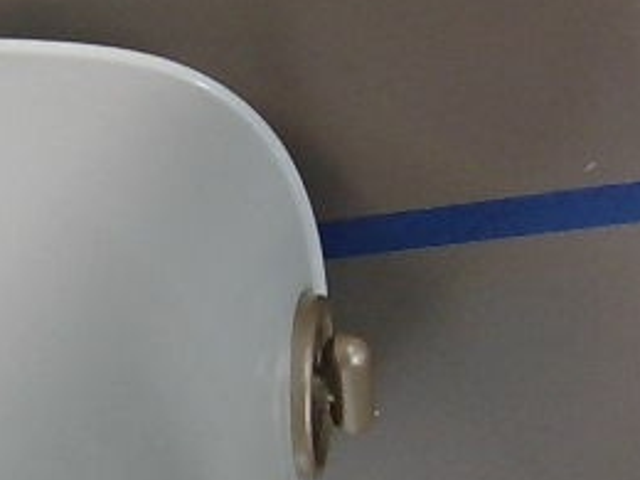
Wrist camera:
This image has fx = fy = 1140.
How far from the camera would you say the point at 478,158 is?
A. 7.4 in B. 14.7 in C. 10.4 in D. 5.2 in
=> C
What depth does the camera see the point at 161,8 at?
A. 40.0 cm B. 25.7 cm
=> B
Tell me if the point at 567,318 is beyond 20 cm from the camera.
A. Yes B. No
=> A
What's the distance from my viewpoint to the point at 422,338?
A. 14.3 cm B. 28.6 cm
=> B
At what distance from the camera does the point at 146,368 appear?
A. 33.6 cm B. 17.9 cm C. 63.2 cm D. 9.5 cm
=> B
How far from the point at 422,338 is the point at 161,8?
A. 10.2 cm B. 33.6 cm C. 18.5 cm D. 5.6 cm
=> A
